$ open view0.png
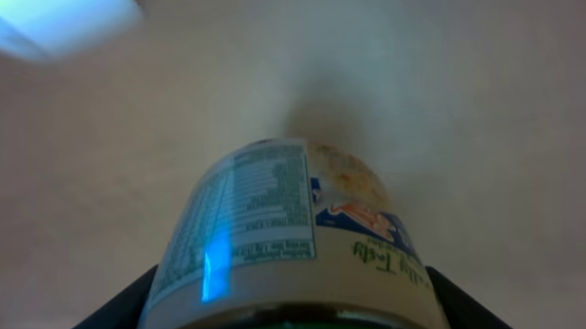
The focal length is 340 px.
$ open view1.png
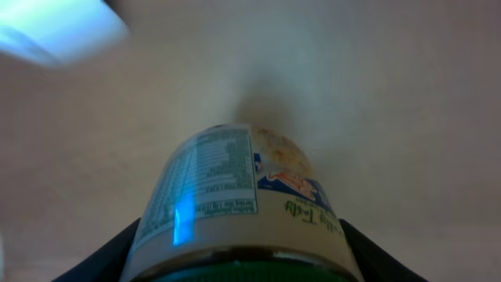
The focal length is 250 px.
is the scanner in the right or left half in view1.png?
left
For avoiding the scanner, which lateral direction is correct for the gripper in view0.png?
right
